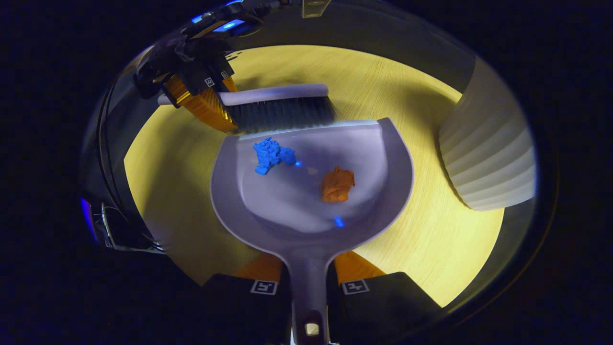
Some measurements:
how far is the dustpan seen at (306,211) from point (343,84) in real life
Around 9.8 inches, point to point.

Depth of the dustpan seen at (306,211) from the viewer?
6.2 inches or so.

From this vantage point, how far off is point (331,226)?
The camera is 5.9 inches from point (331,226).

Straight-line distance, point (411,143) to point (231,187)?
9.7 inches or so.

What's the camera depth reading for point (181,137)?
The camera is 9.1 inches from point (181,137).

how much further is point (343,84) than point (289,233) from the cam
Roughly 3.1 inches.

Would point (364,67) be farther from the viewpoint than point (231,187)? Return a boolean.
True

